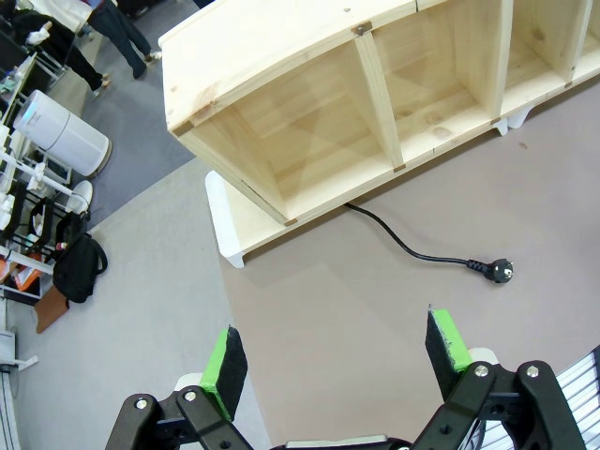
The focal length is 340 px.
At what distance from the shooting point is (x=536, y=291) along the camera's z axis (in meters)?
0.42

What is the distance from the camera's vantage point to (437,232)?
0.51 m

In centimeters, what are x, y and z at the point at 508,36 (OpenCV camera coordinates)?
(25.3, -23.5, 30.8)

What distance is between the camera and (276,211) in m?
0.50

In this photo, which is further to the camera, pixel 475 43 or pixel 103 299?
pixel 103 299

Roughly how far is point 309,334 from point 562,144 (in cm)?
55.7

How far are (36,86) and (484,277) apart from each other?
5725 mm

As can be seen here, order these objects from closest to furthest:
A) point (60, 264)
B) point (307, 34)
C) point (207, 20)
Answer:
1. point (307, 34)
2. point (207, 20)
3. point (60, 264)

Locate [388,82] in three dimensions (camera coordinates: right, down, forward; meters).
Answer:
(0.156, -0.258, 0.545)

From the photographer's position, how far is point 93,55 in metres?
3.55

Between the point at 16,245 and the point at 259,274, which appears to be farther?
the point at 16,245

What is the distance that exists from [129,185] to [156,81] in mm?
1014

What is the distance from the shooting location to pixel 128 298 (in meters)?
1.82

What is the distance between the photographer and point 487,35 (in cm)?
33.4

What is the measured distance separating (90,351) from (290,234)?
1.96 m

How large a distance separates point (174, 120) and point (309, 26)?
0.16 m

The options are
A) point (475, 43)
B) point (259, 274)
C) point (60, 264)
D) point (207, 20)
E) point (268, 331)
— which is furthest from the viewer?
point (60, 264)

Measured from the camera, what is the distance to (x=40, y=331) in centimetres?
207.7

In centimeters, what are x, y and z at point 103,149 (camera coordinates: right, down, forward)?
(-155.5, -63.8, 233.2)

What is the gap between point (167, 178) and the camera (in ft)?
6.58

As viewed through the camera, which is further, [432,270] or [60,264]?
[60,264]

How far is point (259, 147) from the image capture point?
1.870 ft

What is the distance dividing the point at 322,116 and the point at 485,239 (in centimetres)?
34.2
